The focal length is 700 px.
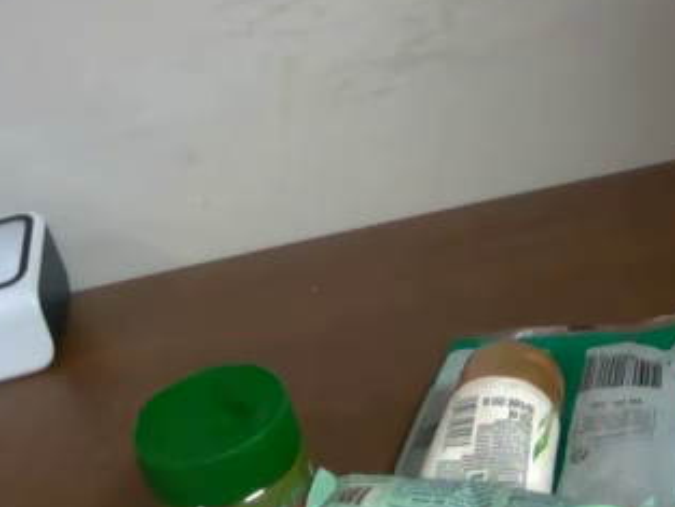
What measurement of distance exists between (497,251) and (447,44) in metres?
0.17

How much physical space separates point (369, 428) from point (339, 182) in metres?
0.28

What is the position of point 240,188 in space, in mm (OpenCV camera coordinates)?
(-85, -55, 613)

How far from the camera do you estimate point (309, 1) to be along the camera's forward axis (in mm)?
555

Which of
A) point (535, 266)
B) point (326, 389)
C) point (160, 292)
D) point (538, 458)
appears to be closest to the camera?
point (538, 458)

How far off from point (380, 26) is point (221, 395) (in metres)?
0.38

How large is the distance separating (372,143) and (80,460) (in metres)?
0.35

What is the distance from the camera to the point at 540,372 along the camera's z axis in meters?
0.30

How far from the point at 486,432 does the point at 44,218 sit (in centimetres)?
42.7

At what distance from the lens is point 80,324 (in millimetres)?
572

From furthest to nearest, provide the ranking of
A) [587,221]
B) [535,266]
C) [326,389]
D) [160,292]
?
[160,292] > [587,221] > [535,266] > [326,389]

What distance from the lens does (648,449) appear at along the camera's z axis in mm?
285

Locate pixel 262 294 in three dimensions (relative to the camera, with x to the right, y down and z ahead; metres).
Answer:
(-0.060, 0.033, 0.555)

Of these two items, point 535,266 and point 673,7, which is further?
point 673,7

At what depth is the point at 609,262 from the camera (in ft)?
1.62

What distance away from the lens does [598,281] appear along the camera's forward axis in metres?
0.47

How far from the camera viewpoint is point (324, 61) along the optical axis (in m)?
0.57

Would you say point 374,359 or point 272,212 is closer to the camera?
point 374,359

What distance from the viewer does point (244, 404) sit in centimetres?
27.8

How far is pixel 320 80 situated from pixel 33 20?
0.23m

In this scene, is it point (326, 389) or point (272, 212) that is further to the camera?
point (272, 212)

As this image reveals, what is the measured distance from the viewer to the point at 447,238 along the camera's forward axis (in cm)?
58.3

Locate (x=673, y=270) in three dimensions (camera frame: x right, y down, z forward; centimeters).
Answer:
(22.3, 1.2, 46.8)
